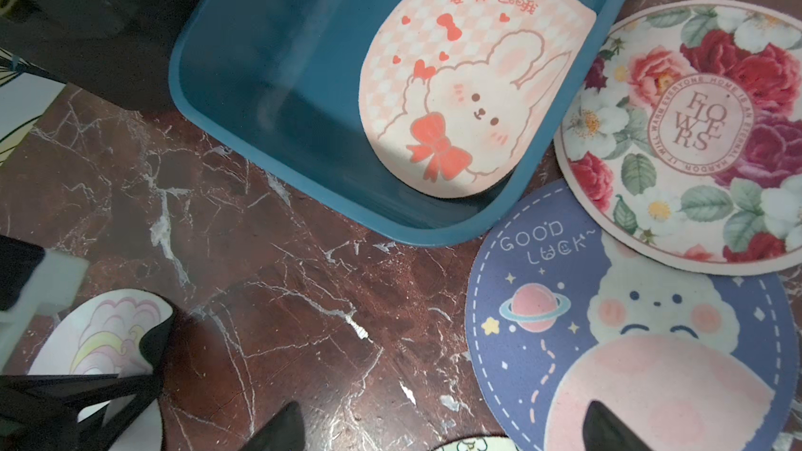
Where does the blue coaster at (635, 349) sit, left or right, with respect to the gripper?
1: right 2: left

1

How far ahead along the tool axis is the blue coaster at (635, 349) from the TCP?
1: 7.8 cm 2: 15.6 cm

1

